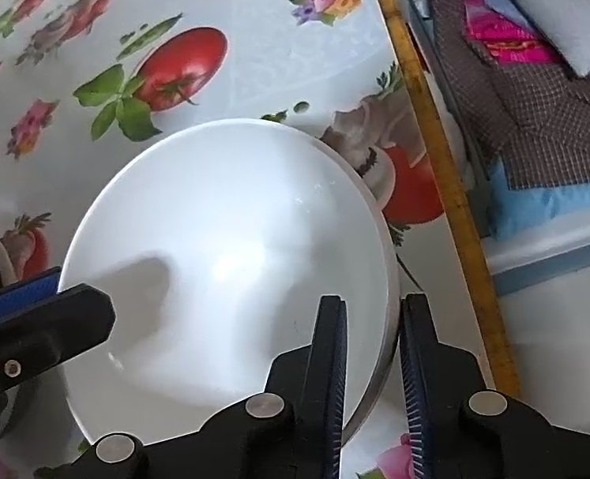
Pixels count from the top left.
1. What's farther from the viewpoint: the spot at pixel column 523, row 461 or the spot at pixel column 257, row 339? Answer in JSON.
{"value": "spot at pixel column 257, row 339"}
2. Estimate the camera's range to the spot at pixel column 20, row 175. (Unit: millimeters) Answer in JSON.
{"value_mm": 306}
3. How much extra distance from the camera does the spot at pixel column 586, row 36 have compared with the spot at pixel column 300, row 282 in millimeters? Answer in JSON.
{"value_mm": 204}
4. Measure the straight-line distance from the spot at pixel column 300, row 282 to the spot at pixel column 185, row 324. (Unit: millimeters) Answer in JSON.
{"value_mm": 46}
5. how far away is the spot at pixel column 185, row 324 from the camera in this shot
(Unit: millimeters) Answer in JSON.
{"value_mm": 174}
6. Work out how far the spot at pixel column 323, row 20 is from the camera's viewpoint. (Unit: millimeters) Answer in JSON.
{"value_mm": 246}
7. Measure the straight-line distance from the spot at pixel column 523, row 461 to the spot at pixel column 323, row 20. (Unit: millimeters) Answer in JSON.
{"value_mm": 240}
